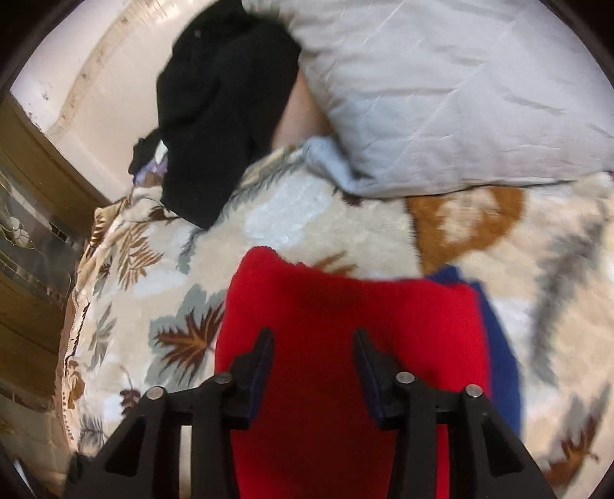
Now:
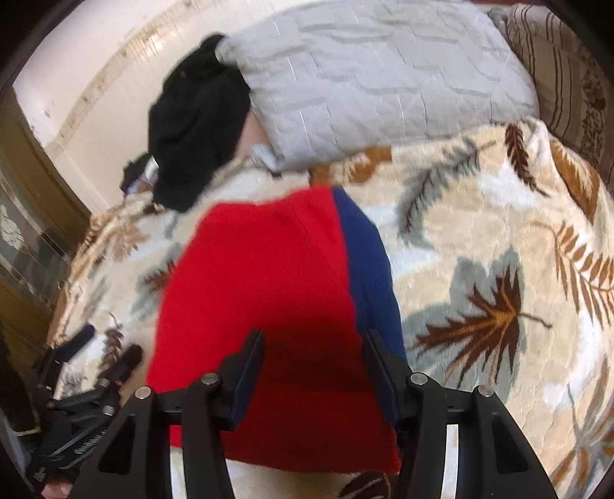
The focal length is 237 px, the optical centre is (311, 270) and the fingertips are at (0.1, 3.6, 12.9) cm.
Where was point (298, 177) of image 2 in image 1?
[391, 212]
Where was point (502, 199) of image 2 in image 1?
out of view
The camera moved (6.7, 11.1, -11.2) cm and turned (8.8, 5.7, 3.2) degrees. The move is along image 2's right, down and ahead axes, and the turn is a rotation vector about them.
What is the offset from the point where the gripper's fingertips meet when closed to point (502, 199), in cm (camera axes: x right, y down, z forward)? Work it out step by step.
In image 1: out of view, so can't triangulate
Estimated depth ≈ 19.4 cm
Right of the camera ≈ 21.8 cm
Down from the camera ≈ -8.2 cm
Offset = (right, down, depth) − fingertips = (21.8, -8.2, 19.4) − (0.1, 3.6, 12.9) = (21.7, -11.8, 6.5) cm
Would closing now pinch that exact spot? no
